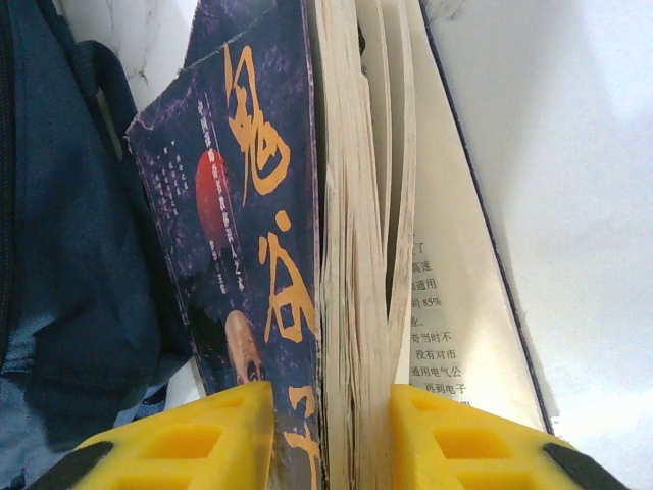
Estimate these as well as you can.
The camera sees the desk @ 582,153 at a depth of four inches.
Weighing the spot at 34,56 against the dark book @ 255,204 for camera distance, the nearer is the dark book @ 255,204.
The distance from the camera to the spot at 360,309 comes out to three inches.
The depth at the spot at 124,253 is seven inches.
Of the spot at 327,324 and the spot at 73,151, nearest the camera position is the spot at 327,324.
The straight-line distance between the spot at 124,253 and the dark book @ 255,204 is four inches.
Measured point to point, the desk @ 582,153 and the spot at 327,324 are three inches apart.
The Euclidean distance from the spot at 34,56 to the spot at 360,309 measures seven inches.
